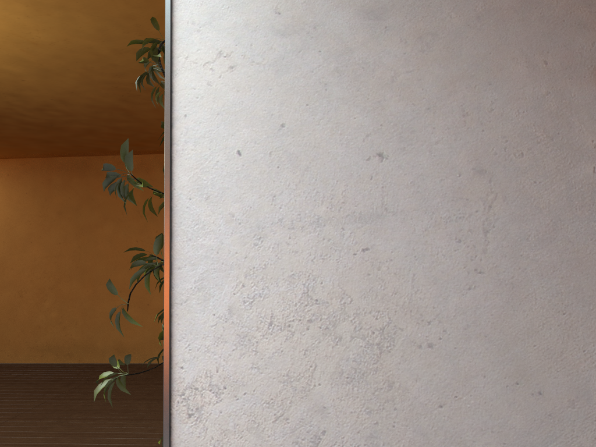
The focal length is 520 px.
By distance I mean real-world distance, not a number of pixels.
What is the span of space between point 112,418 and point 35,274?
370 centimetres

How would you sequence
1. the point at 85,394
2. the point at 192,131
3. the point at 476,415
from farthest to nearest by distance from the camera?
1. the point at 85,394
2. the point at 192,131
3. the point at 476,415

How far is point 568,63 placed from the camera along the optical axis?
153 cm

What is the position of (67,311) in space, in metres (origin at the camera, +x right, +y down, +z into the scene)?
(-3.34, 1.27, 7.46)

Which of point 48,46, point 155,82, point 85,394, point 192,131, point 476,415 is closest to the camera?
point 476,415

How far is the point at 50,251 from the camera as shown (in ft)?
24.8

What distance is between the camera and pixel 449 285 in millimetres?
1509

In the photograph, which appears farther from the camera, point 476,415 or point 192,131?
point 192,131

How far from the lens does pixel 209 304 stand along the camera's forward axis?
1.56m

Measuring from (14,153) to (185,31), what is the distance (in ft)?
22.3

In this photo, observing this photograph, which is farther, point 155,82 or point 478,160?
point 155,82

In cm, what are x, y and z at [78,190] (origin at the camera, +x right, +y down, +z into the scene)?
(-323, -49, 758)

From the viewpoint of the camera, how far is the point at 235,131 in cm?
159

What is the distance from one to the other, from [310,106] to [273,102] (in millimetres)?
114

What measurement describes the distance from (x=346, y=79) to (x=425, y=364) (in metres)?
0.88

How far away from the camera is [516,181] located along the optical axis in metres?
1.52

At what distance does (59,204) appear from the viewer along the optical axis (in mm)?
7589

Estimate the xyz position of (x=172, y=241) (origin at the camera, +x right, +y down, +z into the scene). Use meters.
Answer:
(-0.38, 0.05, 1.58)

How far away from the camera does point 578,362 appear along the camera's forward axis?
1466 millimetres

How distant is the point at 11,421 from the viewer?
466 centimetres

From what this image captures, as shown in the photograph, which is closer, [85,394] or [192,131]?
[192,131]

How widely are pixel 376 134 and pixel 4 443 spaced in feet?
13.5

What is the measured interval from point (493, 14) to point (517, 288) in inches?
32.4
